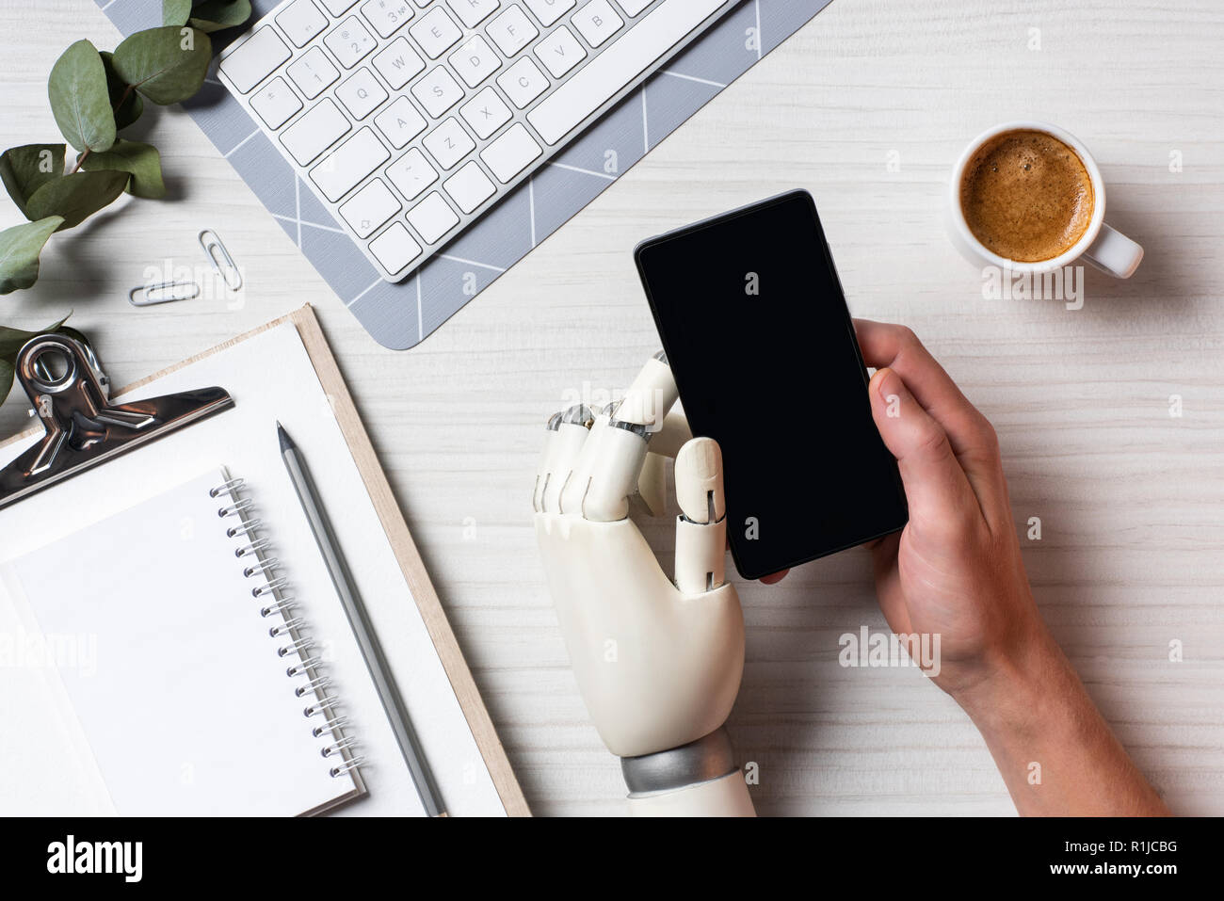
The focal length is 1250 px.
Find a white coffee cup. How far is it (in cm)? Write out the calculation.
Location: (1088, 244)
Edge pixels: (954, 178), (1142, 256)
Apparent size = sqrt((1142 - 954)^2 + (256 - 178)^2) = 204 px
True size ≈ 7.9 cm
Distance from the camera = focal length * true size / apparent size = 1250 * 7.9 / 204 = 48.4 cm
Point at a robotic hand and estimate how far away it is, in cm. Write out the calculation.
Location: (636, 606)
Edge pixels: (611, 404), (688, 812)
Apparent size = sqrt((688 - 611)^2 + (812 - 404)^2) = 415 px
True size ≈ 15.6 cm
Distance from the camera = focal length * true size / apparent size = 1250 * 15.6 / 415 = 47.0 cm
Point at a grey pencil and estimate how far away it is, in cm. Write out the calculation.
Location: (362, 624)
Edge pixels: (277, 423), (439, 815)
Apparent size = sqrt((439 - 277)^2 + (815 - 423)^2) = 424 px
True size ≈ 17.1 cm
Distance from the camera = focal length * true size / apparent size = 1250 * 17.1 / 424 = 50.4 cm
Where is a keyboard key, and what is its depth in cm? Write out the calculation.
Location: (349, 164)
Edge pixels: (318, 188), (380, 141)
Apparent size = sqrt((380 - 318)^2 + (188 - 141)^2) = 78 px
True size ≈ 3.2 cm
Distance from the camera = focal length * true size / apparent size = 1250 * 3.2 / 78 = 51.3 cm
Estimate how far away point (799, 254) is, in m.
0.469
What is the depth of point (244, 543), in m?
0.506
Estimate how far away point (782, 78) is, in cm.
51.9
